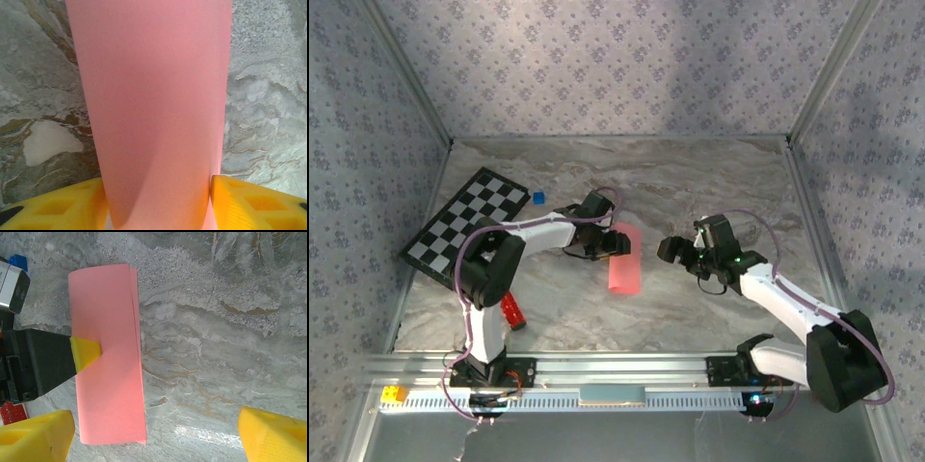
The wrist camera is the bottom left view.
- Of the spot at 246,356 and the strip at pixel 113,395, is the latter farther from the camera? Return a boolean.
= True
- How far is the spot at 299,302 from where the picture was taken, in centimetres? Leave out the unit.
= 12.0
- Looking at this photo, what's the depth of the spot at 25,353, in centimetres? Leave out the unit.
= 15.3
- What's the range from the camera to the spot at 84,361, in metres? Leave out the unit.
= 0.180
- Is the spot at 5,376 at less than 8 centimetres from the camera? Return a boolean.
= False
